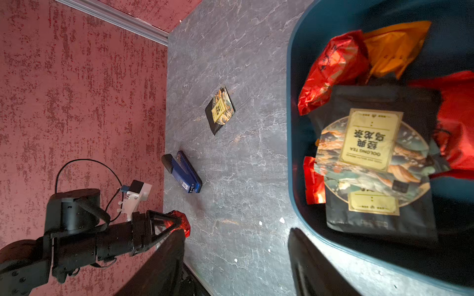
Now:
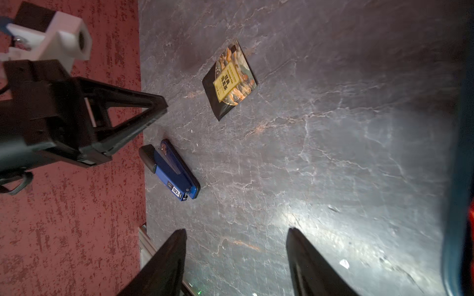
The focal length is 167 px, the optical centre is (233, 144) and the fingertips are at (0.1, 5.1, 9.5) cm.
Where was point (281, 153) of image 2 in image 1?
[248, 153]
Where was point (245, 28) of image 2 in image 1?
[229, 78]
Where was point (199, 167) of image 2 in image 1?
[202, 169]
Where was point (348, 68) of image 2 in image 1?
[276, 102]
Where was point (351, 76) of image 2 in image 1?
[278, 106]
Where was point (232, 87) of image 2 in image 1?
[221, 113]
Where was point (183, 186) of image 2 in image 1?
[190, 182]
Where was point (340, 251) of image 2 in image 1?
[279, 213]
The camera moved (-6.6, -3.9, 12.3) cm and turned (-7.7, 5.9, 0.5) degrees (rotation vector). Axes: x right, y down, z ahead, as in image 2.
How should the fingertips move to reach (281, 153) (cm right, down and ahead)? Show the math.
Same point in image 1: (248, 153)
Lens distortion: small
With the camera's turn undone = (248, 153) rotated by (7.7, -5.9, -0.5) degrees = (231, 130)
Disparity in x = 231 - 281 = -50 px
Pixels from centre = 231 - 233 = -2 px
Depth = (focal length × move right - pixels from centre × move ahead) / disparity = (167 × (-6.6) - (-2) × 12.3) / (-50) = (-1102.2 - (-24.6)) / (-50) = -1077.6 / (-50) = 21.6 cm
Right of the camera = (x - centre x) × depth / focal length = (281 - 233) × 21.6 / 167 = 6.2 cm
Down from the camera = (y - centre y) × depth / focal length = (153 - 144) × 21.6 / 167 = 1.2 cm
Offset = (right, down, depth) - fingertips = (6.2, 1.2, 21.6) - (0.1, 5.1, 9.5) = (6.1, -3.9, 12.1) cm
Would closing now pinch that exact spot? no
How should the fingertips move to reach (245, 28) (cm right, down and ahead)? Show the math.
Same point in image 1: (229, 78)
Lens distortion: small
With the camera's turn undone = (229, 78) rotated by (7.7, -5.9, -0.5) degrees = (210, 50)
Disparity in x = 210 - 245 = -35 px
Pixels from centre = 210 - 233 = -23 px
Depth = (focal length × move right - pixels from centre × move ahead) / disparity = (167 × (-6.6) - (-23) × 12.3) / (-35) = (-1102.2 - (-282.9)) / (-35) = -819.3 / (-35) = 23.4 cm
Right of the camera ≈ 1.7 cm
Down from the camera ≈ -15.3 cm
Offset = (right, down, depth) - fingertips = (1.7, -15.3, 23.4) - (0.1, 5.1, 9.5) = (1.6, -20.4, 13.9) cm
Would closing now pinch that exact spot? no
